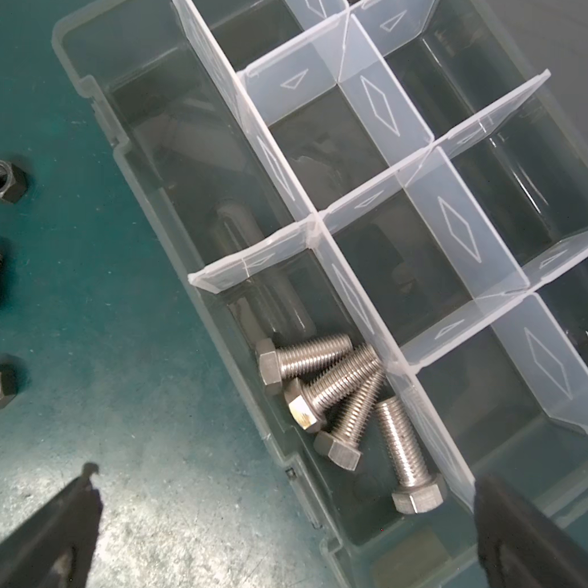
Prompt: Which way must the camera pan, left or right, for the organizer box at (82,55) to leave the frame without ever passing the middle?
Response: right

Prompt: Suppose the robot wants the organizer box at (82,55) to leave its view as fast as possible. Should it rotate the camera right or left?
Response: right

